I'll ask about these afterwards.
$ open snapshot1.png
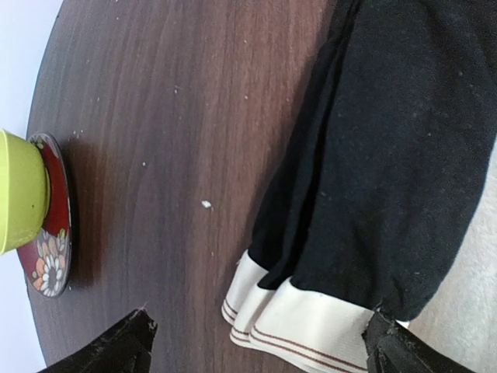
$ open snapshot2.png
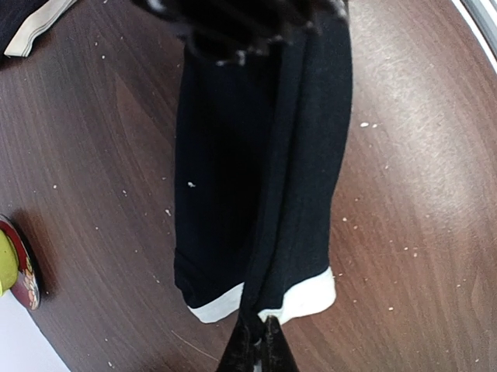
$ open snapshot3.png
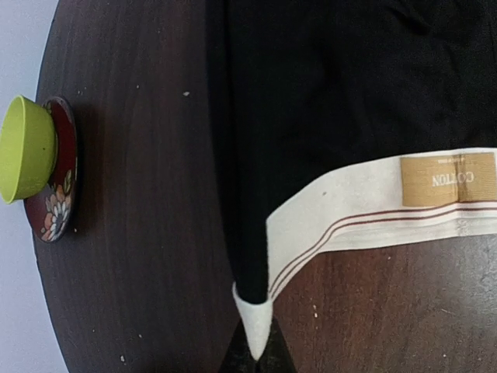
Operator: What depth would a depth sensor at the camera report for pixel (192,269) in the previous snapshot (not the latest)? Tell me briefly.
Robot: I'd say 8 inches.
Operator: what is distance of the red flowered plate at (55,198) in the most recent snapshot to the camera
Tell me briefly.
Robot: 9 inches from the camera.
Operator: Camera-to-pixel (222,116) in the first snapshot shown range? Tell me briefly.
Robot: 5 inches.
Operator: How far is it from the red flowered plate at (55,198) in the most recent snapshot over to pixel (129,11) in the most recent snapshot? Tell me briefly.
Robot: 8 inches
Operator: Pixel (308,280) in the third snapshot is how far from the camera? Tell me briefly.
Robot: Pixel (308,280) in the third snapshot sits about 5 inches away.
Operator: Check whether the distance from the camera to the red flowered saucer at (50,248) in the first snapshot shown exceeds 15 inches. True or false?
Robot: False
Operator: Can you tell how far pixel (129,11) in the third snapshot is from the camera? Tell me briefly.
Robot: Roughly 8 inches from the viewpoint.
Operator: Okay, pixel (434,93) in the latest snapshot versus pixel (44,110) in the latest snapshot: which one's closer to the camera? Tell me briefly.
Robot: Going with pixel (434,93) in the latest snapshot.
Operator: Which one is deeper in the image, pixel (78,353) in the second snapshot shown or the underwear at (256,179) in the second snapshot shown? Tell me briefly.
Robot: Pixel (78,353) in the second snapshot shown is more distant.
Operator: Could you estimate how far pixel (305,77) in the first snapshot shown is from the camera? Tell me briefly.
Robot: The depth is 5 inches.
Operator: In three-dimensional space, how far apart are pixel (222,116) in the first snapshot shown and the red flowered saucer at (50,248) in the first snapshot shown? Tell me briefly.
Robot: Roughly 8 inches.
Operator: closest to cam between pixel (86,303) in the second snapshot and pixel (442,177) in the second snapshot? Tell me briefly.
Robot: Pixel (442,177) in the second snapshot.
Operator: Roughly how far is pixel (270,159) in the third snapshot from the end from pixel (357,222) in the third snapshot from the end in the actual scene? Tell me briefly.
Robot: My estimate is 2 inches.
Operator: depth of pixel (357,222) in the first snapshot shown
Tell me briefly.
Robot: About 4 inches from the camera.
